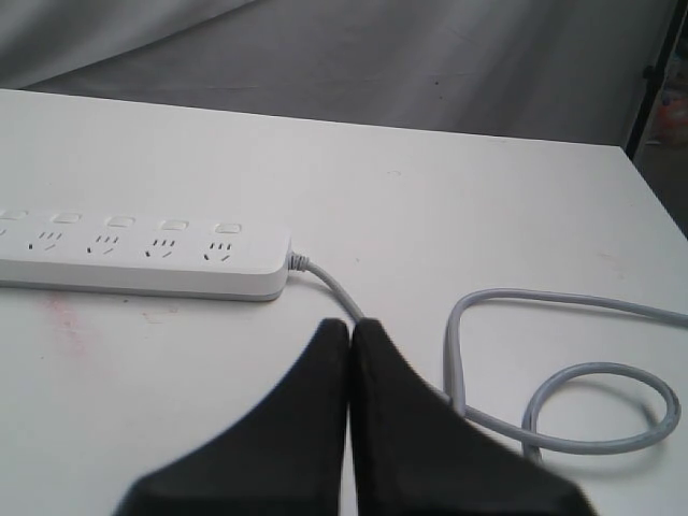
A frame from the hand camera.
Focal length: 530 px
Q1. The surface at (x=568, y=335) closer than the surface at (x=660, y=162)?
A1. yes

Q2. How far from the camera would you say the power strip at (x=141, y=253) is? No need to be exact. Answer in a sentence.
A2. The depth is 388 millimetres.

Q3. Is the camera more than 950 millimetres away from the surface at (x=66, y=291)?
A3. no

